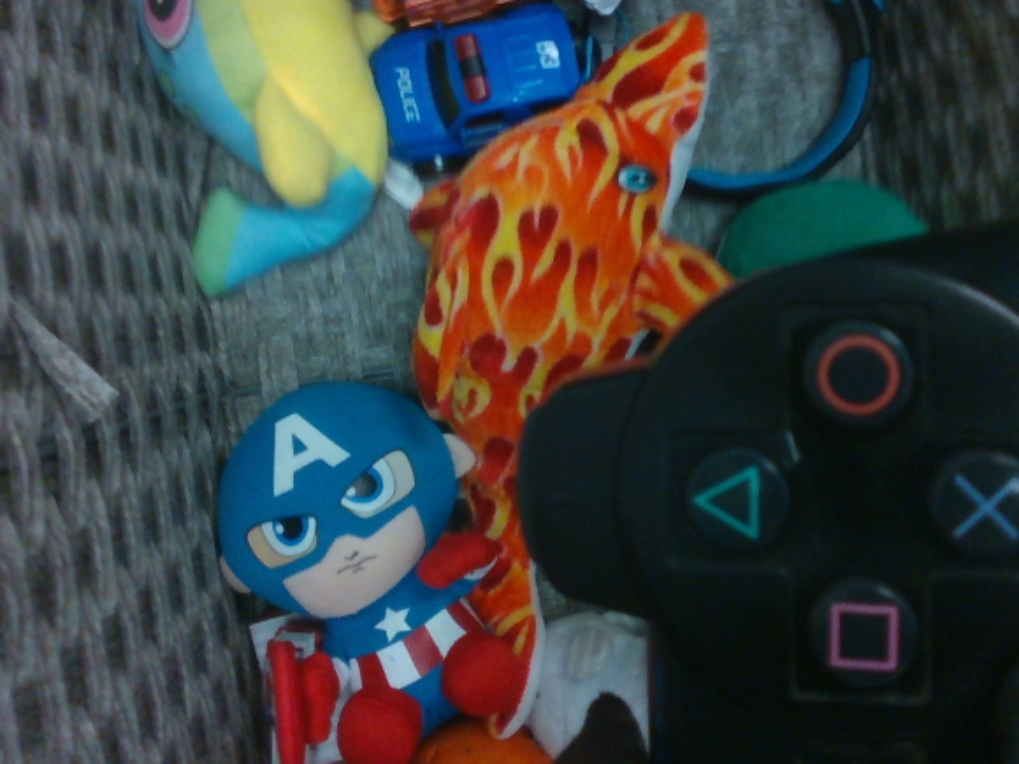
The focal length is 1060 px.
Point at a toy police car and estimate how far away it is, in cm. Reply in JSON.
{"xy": [475, 79], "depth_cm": 48.5}
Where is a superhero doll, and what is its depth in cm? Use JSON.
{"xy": [361, 580], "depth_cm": 42.2}
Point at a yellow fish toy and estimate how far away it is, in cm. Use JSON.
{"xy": [281, 79], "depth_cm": 45.1}
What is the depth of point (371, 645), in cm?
43.6
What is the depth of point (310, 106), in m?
0.458
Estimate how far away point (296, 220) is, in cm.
49.5
